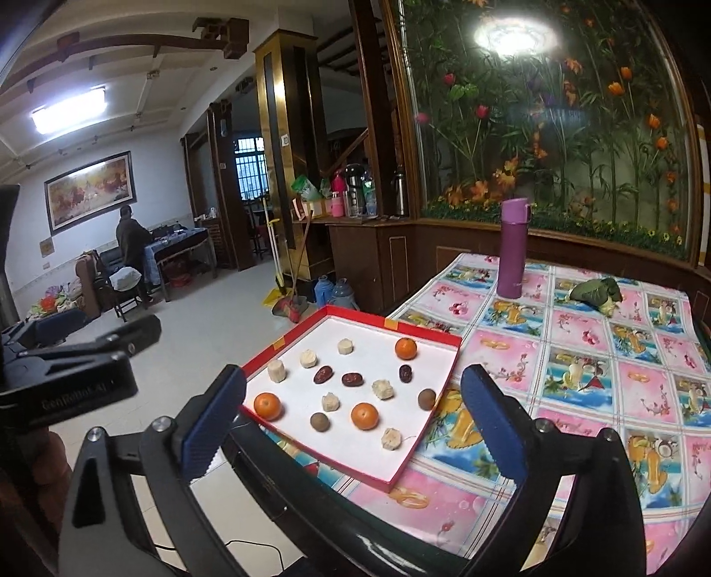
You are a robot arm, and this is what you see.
Point to a red tray, then give the depth in m. Not visible? Then just say N/A.

(400, 414), 0.3 meters

Which one is closer to the lens, pixel (413, 216) or pixel (278, 156), in this image?

The nearer one is pixel (413, 216).

Does the gap between the lens and pixel (414, 203) exceed 1 meter? Write 1 for yes and 0 for no.

1

